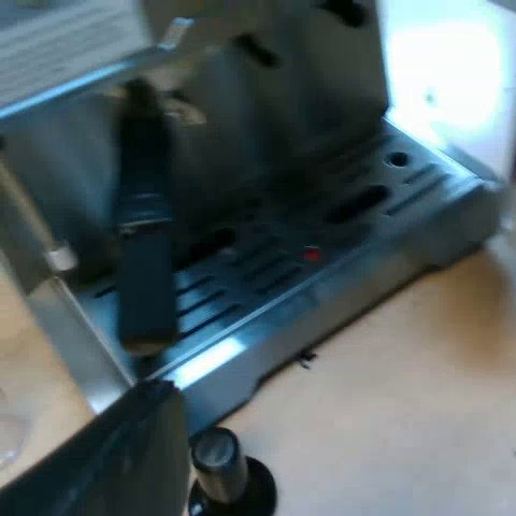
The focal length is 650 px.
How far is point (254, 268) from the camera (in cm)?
42.2
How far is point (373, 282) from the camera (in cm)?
43.8
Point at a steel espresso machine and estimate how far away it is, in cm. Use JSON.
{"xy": [216, 196], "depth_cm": 46.6}
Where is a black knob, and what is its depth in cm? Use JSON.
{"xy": [234, 484], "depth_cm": 33.4}
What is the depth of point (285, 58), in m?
0.445
